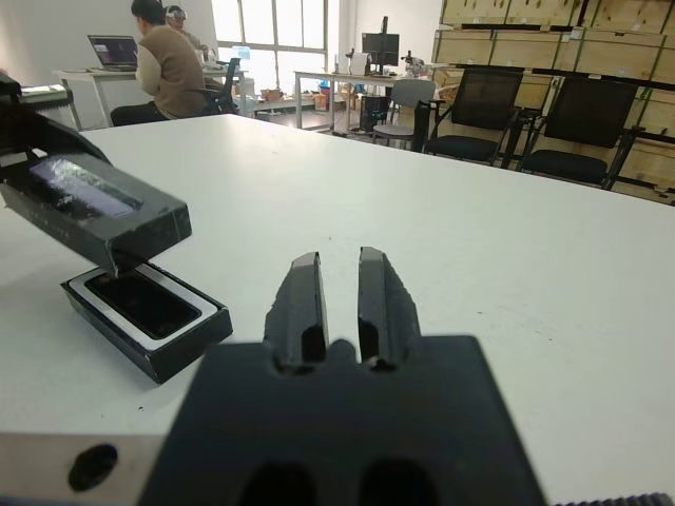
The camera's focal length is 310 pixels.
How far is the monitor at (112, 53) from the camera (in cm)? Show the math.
Physical size: about 20.8 cm
Opposite edges: (112, 36), (112, 64)
Size in pixels = 64 - 36 = 28 px
Distance from the camera = focal length * physical size / size in pixels = 310 * 20.8 / 28 = 230.3 cm
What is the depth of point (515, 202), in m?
0.414
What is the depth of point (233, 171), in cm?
47.0
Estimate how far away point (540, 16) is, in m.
2.065
